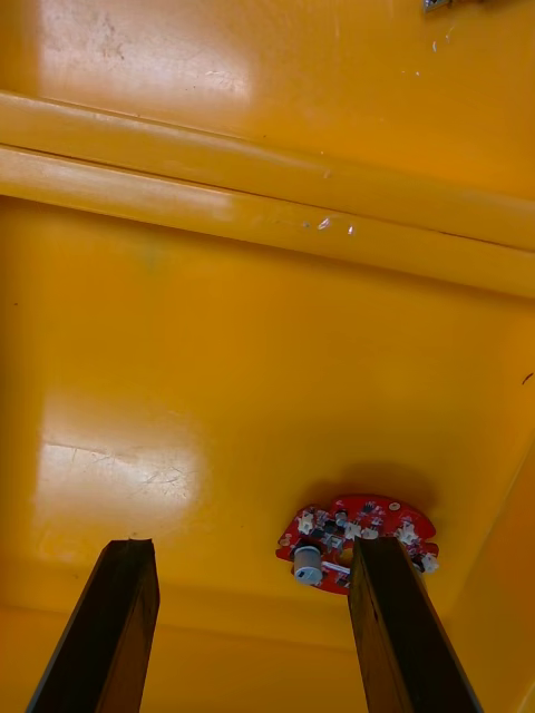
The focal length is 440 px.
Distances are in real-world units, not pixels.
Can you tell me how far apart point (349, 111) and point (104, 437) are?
0.20 meters

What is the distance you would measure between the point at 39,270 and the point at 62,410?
77 millimetres

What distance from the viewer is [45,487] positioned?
0.26 m

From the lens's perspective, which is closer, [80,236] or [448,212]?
[448,212]

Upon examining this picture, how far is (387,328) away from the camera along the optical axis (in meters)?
0.22

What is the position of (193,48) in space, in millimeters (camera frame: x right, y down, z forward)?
(-27, -125, 181)

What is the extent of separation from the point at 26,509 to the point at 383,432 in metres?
0.22

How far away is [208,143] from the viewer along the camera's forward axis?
138 millimetres

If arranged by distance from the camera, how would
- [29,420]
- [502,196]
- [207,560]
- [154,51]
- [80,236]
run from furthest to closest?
[207,560], [29,420], [80,236], [154,51], [502,196]

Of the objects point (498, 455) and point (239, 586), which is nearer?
point (498, 455)

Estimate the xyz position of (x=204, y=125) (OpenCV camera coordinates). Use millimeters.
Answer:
(-23, -97, 191)

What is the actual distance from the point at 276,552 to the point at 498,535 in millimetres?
134

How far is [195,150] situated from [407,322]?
13.6 cm

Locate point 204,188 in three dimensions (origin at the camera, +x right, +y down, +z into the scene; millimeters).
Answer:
(-17, -51, 142)

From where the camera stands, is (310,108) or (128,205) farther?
(310,108)

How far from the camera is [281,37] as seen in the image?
0.590 feet

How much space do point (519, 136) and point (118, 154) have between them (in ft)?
0.57

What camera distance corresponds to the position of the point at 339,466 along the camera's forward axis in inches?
9.83

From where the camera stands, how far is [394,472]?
0.825 feet

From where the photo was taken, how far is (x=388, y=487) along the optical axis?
0.26 metres

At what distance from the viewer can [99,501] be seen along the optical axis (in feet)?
0.85

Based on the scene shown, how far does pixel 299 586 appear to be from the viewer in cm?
28.2

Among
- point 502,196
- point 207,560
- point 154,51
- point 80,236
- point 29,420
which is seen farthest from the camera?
point 207,560
